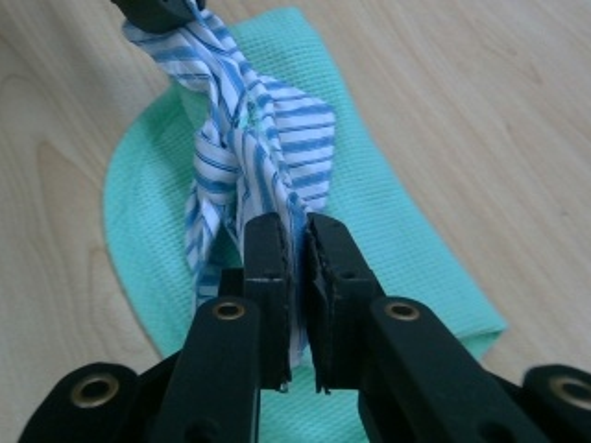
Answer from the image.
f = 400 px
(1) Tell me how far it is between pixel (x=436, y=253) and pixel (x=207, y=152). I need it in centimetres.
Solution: 11.5 centimetres or so.
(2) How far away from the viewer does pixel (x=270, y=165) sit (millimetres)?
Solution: Pixel (x=270, y=165) sits about 95 millimetres away.
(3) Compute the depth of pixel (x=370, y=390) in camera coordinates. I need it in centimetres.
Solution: It's roughly 7.1 centimetres from the lens.
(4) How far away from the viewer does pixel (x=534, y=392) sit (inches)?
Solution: Depth: 2.3 inches.
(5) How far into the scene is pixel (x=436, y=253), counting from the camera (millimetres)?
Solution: I'd estimate 181 millimetres.
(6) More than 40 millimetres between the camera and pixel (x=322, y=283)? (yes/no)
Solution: yes
